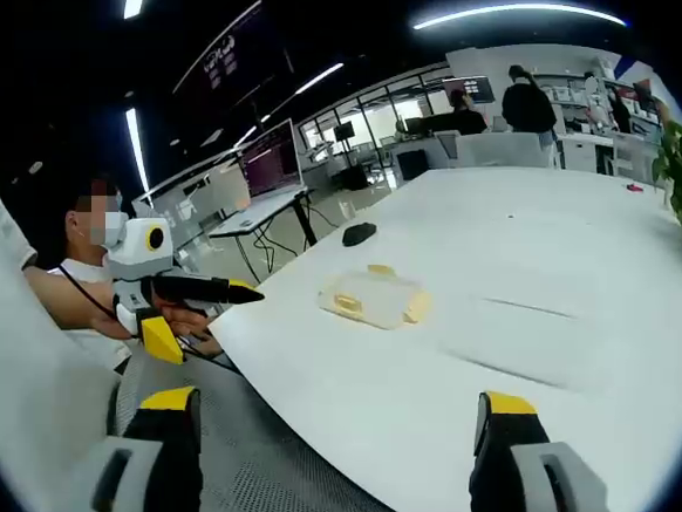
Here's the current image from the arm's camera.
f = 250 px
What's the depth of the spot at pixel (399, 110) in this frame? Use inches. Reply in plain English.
The spot at pixel (399, 110) appears at a camera distance of 168.7 in.
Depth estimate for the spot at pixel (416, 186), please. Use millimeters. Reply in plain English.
From the lens, the spot at pixel (416, 186) is about 937 mm away.
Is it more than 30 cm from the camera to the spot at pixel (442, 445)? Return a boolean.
false
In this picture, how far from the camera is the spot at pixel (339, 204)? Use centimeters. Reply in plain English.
The camera is separated from the spot at pixel (339, 204) by 445.0 cm.
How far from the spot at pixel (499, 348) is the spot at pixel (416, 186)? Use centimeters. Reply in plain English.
A straight line from the spot at pixel (416, 186) to the spot at pixel (499, 348) would be 81.6 cm long.
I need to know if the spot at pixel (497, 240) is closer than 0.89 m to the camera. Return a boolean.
true
